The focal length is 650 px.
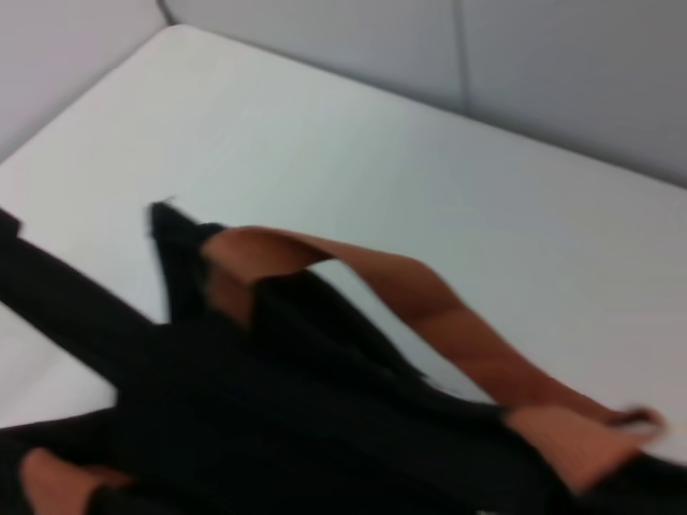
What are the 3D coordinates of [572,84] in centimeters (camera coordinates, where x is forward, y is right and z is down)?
(44.2, 14.9, -11.8)

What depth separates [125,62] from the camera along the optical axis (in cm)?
73.0

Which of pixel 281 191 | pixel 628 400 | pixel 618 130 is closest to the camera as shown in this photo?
pixel 628 400

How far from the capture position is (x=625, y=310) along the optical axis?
1.305 feet

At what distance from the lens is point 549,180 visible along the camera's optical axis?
471 millimetres

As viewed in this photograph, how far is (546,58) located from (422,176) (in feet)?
0.402

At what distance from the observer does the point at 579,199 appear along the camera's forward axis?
45.5 cm

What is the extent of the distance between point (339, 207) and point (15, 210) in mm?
325

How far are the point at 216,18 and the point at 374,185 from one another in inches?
12.32

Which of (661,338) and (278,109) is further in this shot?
(278,109)

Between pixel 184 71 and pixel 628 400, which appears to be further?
pixel 184 71

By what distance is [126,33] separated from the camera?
0.743m

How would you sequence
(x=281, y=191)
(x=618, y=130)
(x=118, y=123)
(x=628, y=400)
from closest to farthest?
(x=628, y=400) < (x=618, y=130) < (x=281, y=191) < (x=118, y=123)

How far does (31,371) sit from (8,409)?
0.102 ft

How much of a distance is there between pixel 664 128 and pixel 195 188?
369 millimetres

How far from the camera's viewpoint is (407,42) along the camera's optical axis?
51.9cm

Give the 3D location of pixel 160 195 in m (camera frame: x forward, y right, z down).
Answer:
(0.575, -0.168, -0.056)

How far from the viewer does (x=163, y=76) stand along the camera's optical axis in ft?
2.265

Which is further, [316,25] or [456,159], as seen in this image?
[316,25]

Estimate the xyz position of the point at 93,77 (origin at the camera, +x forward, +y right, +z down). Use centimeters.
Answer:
(73.5, -28.8, -20.3)

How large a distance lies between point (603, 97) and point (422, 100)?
0.559 ft

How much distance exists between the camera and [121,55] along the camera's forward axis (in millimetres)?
747

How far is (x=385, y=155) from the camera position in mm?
530
